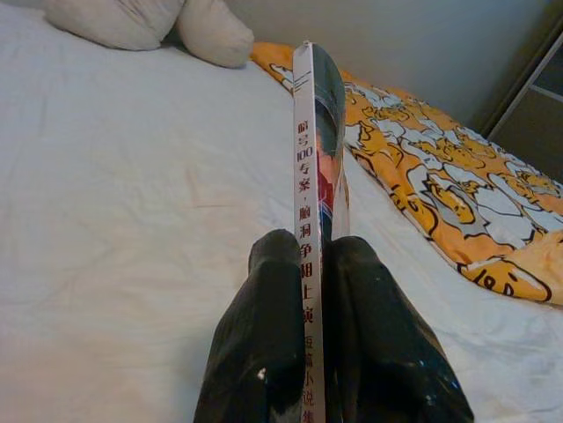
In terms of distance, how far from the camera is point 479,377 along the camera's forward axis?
1.221 feet

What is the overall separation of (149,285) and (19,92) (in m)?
0.387

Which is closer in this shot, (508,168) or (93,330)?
(93,330)

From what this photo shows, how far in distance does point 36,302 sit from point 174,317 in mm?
104

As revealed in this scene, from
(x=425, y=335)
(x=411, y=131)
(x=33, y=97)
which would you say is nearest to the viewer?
(x=425, y=335)

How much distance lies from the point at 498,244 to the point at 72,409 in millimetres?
636

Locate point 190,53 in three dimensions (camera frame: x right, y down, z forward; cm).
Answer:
(-23.7, -41.0, 91.0)

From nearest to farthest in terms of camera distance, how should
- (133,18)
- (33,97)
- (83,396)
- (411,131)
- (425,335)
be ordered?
(425,335) < (83,396) < (33,97) < (133,18) < (411,131)

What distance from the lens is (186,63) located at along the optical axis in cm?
84.4

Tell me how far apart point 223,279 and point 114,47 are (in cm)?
66.1

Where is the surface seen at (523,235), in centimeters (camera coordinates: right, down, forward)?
(45.2, 3.8, 67.6)

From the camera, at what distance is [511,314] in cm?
48.4

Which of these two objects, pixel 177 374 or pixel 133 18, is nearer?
pixel 177 374

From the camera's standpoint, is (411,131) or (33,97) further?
(411,131)

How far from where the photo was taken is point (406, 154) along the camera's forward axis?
2.658 ft

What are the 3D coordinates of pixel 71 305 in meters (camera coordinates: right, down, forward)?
(-0.168, 0.071, 0.285)

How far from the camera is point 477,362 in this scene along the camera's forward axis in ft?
1.273

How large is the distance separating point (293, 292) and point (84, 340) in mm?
260

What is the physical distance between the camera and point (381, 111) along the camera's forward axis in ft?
3.440

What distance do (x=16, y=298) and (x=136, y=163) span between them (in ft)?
0.772

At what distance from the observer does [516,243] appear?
632mm

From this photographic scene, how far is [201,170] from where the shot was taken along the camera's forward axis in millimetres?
510

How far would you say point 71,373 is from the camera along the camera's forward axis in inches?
9.69
